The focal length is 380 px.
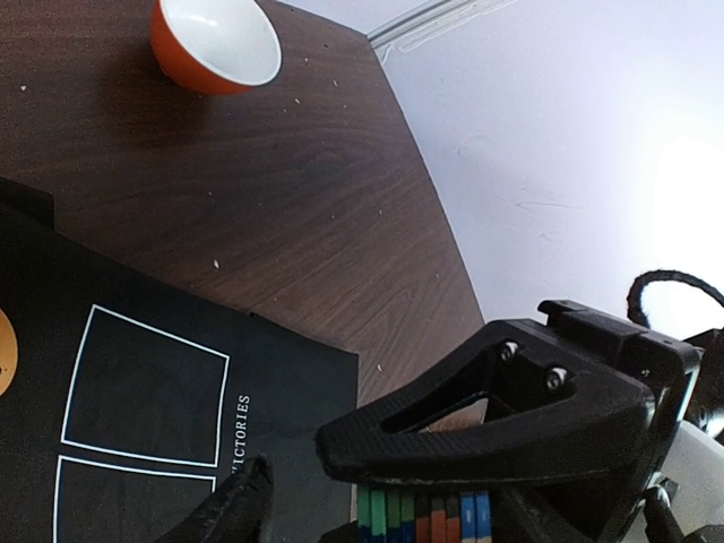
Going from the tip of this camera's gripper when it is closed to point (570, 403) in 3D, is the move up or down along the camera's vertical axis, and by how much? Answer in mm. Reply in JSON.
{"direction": "up", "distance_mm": 23}

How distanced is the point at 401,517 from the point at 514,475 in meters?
0.028

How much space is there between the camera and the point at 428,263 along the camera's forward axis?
56.3 centimetres

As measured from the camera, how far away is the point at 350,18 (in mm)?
527

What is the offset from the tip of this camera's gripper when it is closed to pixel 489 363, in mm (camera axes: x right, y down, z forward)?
(37, -26, 26)

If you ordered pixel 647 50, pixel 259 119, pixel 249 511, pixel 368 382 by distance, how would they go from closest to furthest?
pixel 249 511 → pixel 259 119 → pixel 368 382 → pixel 647 50

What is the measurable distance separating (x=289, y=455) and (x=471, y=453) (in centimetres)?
21.2

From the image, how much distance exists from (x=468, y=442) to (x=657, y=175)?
0.716 metres

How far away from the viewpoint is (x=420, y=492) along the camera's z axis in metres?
0.077

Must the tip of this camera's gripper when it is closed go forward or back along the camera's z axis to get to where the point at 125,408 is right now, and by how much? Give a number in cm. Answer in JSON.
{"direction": "forward", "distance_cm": 6.9}

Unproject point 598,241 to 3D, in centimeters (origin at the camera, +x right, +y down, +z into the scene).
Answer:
(42.9, -7.8, 63.2)

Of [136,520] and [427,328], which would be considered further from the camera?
[427,328]

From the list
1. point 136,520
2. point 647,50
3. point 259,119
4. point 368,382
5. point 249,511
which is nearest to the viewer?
point 249,511

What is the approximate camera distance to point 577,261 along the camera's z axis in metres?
0.663

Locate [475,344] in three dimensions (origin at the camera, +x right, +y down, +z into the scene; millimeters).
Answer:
(34, 21, 123)

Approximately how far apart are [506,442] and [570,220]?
2.237 feet

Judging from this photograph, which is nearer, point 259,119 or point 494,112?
point 259,119

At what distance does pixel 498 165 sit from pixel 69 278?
68.0 cm

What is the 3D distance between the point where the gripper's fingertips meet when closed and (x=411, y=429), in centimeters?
1.7

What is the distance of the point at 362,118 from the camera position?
49.8cm

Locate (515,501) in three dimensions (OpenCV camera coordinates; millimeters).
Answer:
(30, 46, 67)

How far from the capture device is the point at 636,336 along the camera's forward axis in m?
0.093

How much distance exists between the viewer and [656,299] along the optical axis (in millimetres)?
595

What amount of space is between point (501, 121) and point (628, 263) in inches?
14.28

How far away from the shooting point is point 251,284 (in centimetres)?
27.0

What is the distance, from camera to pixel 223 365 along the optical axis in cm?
22.5

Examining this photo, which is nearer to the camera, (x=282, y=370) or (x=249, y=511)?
(x=249, y=511)
